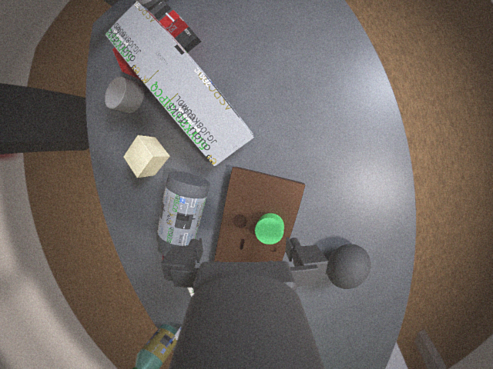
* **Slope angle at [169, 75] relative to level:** 22°
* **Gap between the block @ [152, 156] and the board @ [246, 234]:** 4 inches
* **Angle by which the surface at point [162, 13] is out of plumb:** 90°
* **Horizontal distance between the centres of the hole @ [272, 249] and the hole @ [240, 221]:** 2 inches
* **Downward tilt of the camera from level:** 76°
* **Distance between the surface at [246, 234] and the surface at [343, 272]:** 5 inches
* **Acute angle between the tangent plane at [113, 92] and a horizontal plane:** 0°
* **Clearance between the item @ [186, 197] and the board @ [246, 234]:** 1 inch
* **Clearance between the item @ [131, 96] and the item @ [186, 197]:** 5 inches
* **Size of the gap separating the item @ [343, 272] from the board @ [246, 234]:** 2 inches
